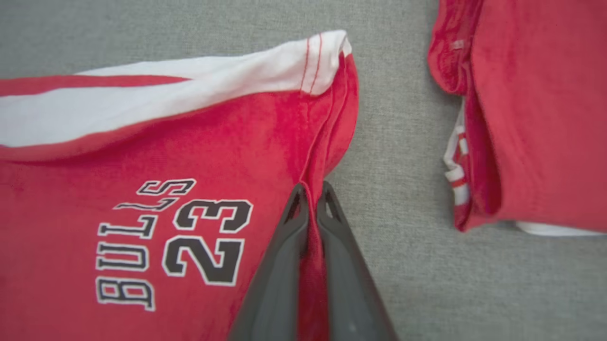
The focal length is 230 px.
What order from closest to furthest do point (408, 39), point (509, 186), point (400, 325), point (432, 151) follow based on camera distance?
point (509, 186), point (400, 325), point (432, 151), point (408, 39)

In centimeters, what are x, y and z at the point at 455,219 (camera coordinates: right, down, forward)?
(7.6, 2.5, 11.7)

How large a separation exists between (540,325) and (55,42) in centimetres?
35.1

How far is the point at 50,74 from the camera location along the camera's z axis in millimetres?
151

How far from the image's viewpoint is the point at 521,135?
0.10 m

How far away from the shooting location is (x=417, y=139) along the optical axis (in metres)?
0.14

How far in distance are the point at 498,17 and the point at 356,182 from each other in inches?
4.62

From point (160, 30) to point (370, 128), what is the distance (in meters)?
0.16

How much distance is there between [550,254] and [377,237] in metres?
0.09

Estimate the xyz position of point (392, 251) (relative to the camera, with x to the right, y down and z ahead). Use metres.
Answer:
(0.045, 0.042, 0.120)

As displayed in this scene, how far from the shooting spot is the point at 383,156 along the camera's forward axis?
13.3 centimetres

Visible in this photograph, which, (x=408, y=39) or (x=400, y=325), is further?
(x=408, y=39)

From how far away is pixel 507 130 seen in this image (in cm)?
10.3

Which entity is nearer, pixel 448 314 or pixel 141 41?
pixel 448 314

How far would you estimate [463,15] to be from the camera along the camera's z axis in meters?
0.14

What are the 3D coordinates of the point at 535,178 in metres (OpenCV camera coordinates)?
(0.095, 0.003, 0.093)

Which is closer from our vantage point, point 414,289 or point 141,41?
point 414,289

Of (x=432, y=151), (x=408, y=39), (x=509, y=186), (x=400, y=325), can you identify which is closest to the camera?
(x=509, y=186)

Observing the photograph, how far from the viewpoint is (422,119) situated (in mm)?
140

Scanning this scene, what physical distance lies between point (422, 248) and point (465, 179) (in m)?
0.04

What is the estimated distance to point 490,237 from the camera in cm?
12.1

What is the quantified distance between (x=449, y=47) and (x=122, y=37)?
0.22m

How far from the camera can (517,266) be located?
11.8 centimetres
